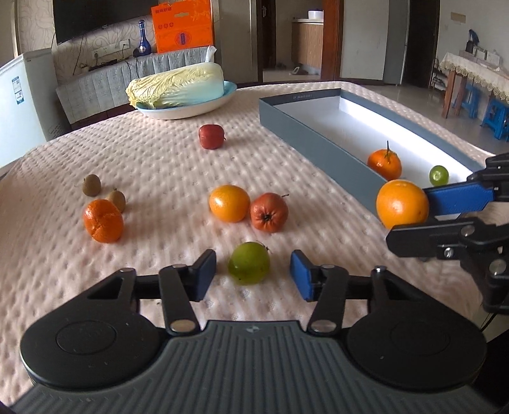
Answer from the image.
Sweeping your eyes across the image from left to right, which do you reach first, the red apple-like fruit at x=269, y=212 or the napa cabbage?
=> The napa cabbage.
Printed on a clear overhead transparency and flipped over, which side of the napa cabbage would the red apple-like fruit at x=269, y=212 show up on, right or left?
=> Left.
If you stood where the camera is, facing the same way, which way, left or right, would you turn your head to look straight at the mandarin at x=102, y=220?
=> Left.
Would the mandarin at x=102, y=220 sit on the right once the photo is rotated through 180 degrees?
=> Yes.
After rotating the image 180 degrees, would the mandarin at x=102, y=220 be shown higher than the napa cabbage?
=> Yes.
